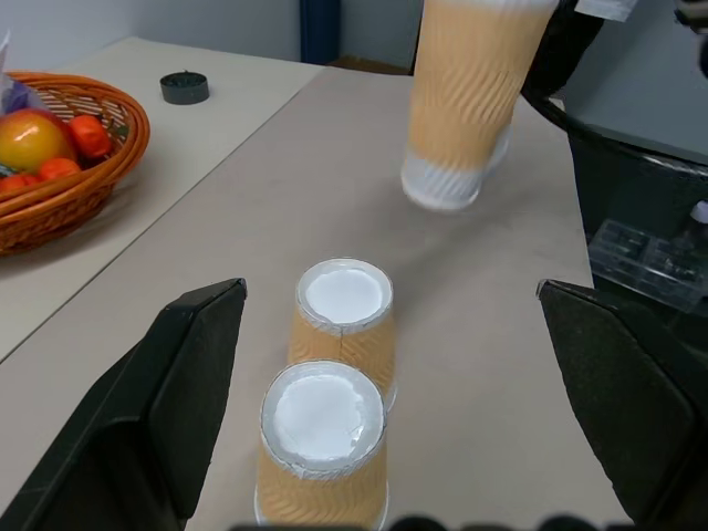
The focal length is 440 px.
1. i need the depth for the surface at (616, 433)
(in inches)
2.9 in
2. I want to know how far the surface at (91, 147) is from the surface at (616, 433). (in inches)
18.1 in
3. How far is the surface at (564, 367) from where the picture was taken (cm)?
9.2 cm
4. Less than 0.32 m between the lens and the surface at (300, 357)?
Yes
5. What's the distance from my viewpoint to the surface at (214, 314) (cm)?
8.1 cm
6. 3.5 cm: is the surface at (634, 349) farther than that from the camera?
Yes
